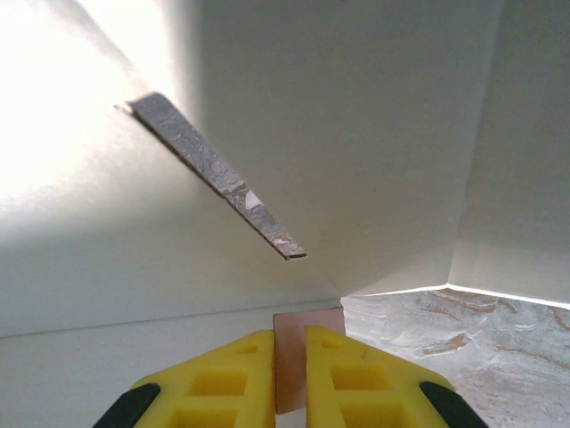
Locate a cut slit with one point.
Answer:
(214, 183)

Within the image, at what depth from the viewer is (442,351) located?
0.176 m

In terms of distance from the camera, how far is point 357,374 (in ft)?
0.237

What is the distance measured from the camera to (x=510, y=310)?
160 mm

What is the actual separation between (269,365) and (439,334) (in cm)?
13.8

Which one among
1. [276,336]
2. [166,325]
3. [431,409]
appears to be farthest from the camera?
[166,325]

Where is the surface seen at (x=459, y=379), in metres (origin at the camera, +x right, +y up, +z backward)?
(0.086, -0.082, -0.171)

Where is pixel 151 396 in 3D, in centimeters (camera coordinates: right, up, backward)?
(-2.4, -3.2, -6.1)

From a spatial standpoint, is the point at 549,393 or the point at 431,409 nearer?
the point at 431,409

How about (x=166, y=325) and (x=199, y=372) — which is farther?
(x=166, y=325)

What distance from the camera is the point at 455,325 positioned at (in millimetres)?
173

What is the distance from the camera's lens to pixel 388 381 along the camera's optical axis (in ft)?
0.219

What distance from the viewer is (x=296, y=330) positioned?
96 mm

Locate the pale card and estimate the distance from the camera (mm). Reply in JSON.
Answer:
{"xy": [292, 362], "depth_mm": 92}

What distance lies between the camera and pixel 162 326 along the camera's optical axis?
136 mm

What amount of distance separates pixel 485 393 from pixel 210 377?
0.154 m

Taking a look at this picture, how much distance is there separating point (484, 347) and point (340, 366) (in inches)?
5.14

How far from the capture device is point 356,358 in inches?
2.86

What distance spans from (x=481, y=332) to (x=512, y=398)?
0.031 m
